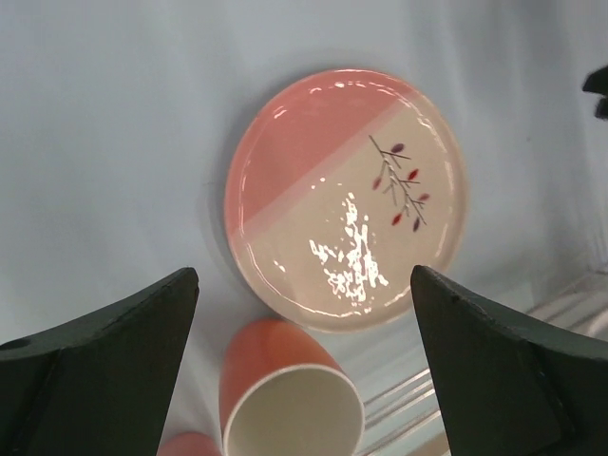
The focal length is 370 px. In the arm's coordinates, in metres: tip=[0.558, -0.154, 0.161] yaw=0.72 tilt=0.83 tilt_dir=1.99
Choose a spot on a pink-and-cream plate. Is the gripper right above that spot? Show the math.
Pink-and-cream plate: at (347, 185)
Where the gripper would land: (250, 238)
Offset right in the image ≈ 0.078 m
Offset up in the image ≈ 0.038 m
Image right, in the arm's axes = (cos(yaw), sin(yaw)) = (cos(0.72), sin(0.72)) = (0.752, 0.659)
Image up, in the arm's axes = (-sin(yaw), cos(yaw)) = (-0.659, 0.752)
Move = offset right · image right + offset up · image up = 0.078 · (0.752, 0.659) + 0.038 · (-0.659, 0.752) = (0.034, 0.080) m
New position = tip + move = (0.558, -0.154) + (0.034, 0.080) = (0.592, -0.074) m
Length of the move = √(0.034² + 0.080²) = 0.087 m
Lined up (within 0.02 m)? 0.087 ≥ 0.02, so no
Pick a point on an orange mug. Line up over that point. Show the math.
Orange mug: at (290, 403)
Where the gripper would land: (250, 238)
Offset right in the image ≈ 0.023 m
Offset up in the image ≈ -0.124 m
Image right, in the arm's axes = (cos(yaw), sin(yaw)) = (cos(0.72), sin(0.72)) = (0.752, 0.659)
Image up, in the arm's axes = (-sin(yaw), cos(yaw)) = (-0.659, 0.752)
Move = offset right · image right + offset up · image up = 0.023 · (0.752, 0.659) + (-0.124) · (-0.659, 0.752) = (0.099, -0.078) m
New position = tip + move = (0.558, -0.154) + (0.099, -0.078) = (0.657, -0.232) m
Length of the move = √(0.099² + (-0.078)²) = 0.126 m
Lined up before the move (within 0.02 m)? 0.126 ≥ 0.02, so no
